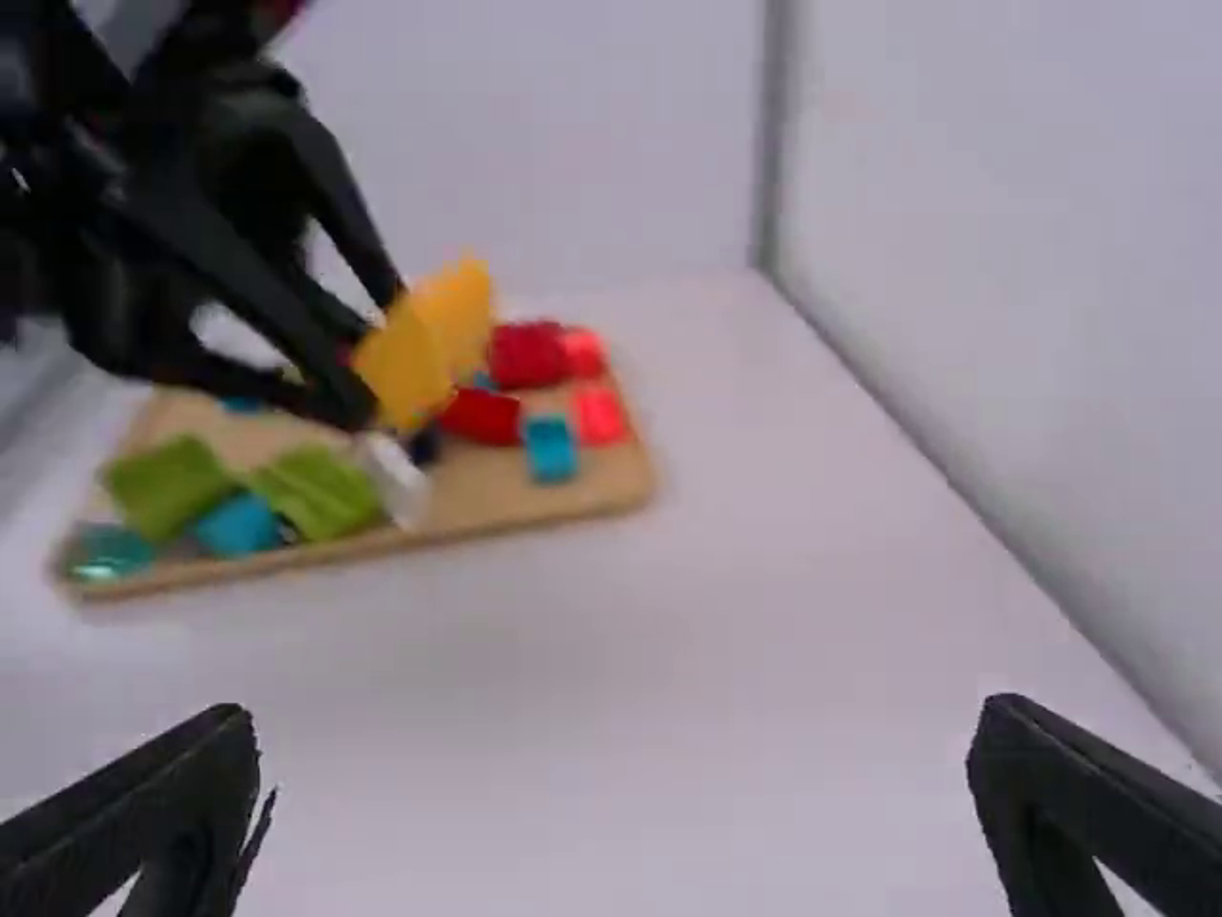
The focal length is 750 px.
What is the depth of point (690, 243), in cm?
80.1
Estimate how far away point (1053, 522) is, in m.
0.434
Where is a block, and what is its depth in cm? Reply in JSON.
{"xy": [545, 430], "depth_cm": 52.4}
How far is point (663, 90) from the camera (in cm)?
71.0
